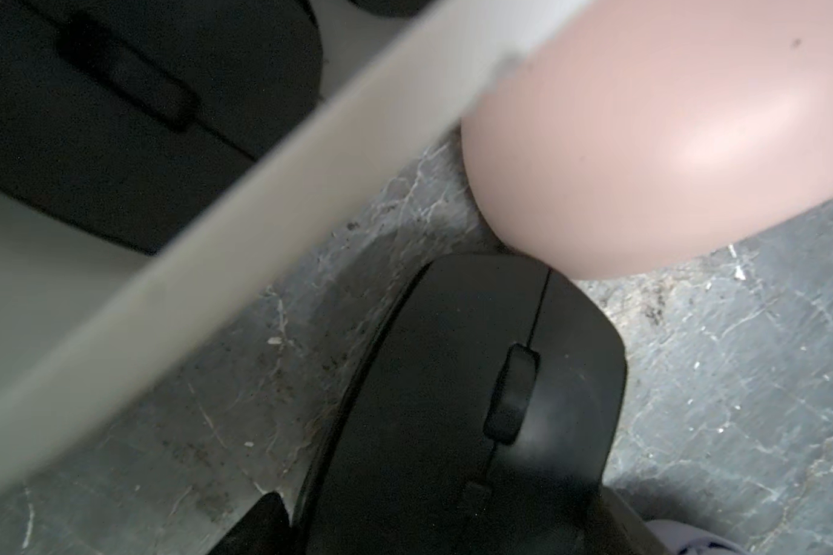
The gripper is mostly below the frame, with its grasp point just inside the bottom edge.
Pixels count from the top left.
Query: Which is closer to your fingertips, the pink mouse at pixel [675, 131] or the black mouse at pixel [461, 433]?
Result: The black mouse.
